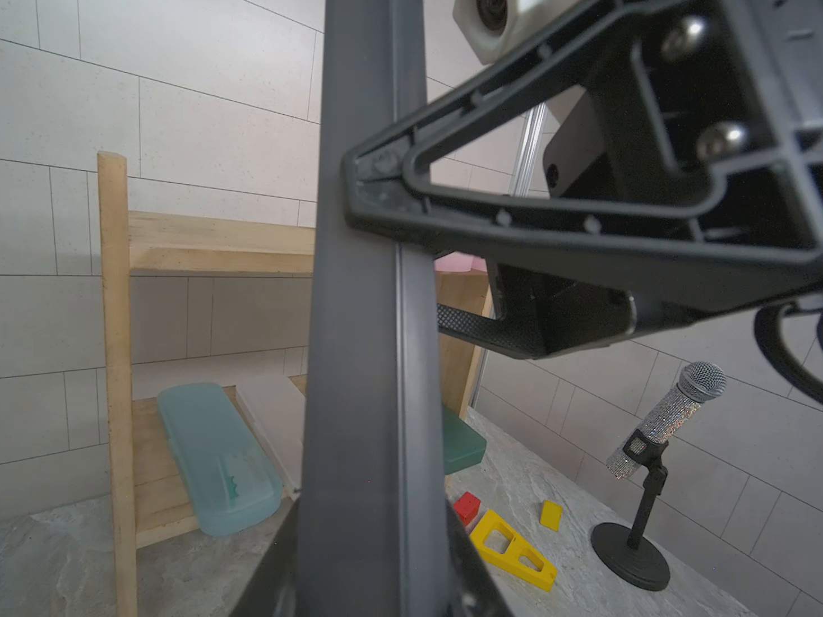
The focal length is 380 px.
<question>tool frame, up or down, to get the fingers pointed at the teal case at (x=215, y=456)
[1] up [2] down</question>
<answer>[2] down</answer>
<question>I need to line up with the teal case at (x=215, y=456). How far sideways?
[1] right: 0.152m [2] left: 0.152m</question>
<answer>[2] left: 0.152m</answer>
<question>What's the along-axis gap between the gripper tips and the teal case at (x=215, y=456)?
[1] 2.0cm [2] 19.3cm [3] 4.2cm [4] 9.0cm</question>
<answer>[2] 19.3cm</answer>
